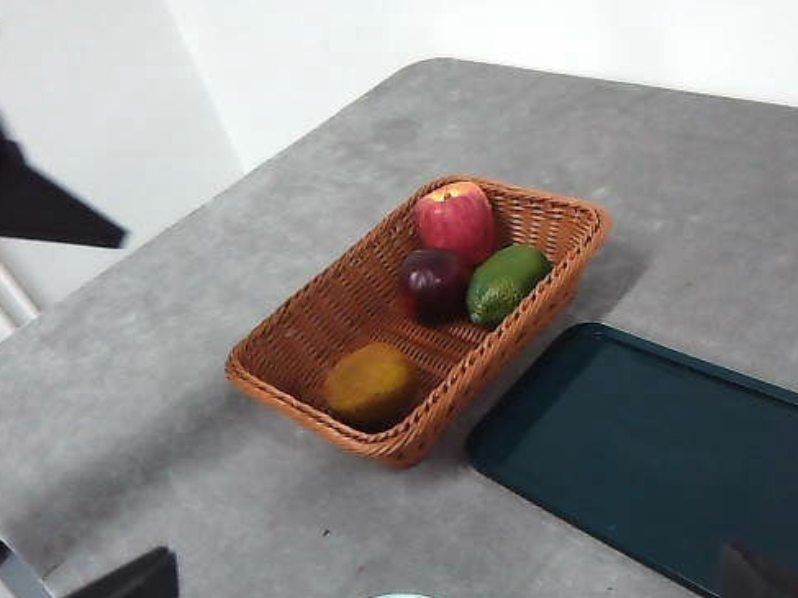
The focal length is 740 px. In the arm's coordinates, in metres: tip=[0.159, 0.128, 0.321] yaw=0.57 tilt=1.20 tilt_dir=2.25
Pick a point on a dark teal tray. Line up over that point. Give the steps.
Dark teal tray: pixel (697, 461)
Going straight down, the gripper lands: below the image
Offset right in the image ≈ 0.094 m
Offset up in the image ≈ 0.254 m
Image right, in the arm's axes = (cos(yaw), sin(yaw)) = (cos(0.57), sin(0.57)) = (0.842, 0.540)
Image up, in the arm's axes = (-sin(yaw), cos(yaw)) = (-0.540, 0.842)
Move = offset right × image right + offset up × image up = 0.094 × (0.842, 0.540) + 0.254 × (-0.540, 0.842) = (-0.058, 0.265) m
New position = tip + move = (0.159, 0.128) + (-0.058, 0.265) = (0.101, 0.393) m
Length of the move = √((-0.058)² + 0.265²) = 0.271 m
Already lined up (within 0.02 m)? 0.271 ≥ 0.02, so no
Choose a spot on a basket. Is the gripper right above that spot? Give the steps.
Basket: pixel (321, 418)
Going straight down, the gripper lands: below the image
Offset right in the image ≈ -0.147 m
Offset up in the image ≈ 0.286 m
Image right, in the arm's axes = (cos(yaw), sin(yaw)) = (cos(0.57), sin(0.57)) = (0.842, 0.540)
Image up, in the arm's axes = (-sin(yaw), cos(yaw)) = (-0.540, 0.842)
Move = offset right × image right + offset up × image up = -0.147 × (0.842, 0.540) + 0.286 × (-0.540, 0.842) = (-0.278, 0.161) m
New position = tip + move = (0.159, 0.128) + (-0.278, 0.161) = (-0.119, 0.289) m
Length of the move = √((-0.278)² + 0.161²) = 0.321 m
Lined up (within 0.02 m)? 0.321 ≥ 0.02, so no
